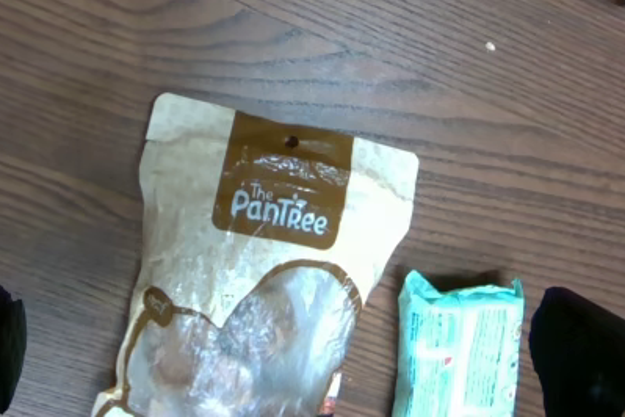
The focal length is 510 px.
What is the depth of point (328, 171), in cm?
28.0
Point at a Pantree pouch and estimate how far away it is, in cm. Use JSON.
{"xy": [279, 199], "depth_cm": 27.0}
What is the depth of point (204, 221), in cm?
26.4
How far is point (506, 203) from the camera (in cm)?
32.0
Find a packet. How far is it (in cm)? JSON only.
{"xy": [459, 325], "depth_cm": 28.9}
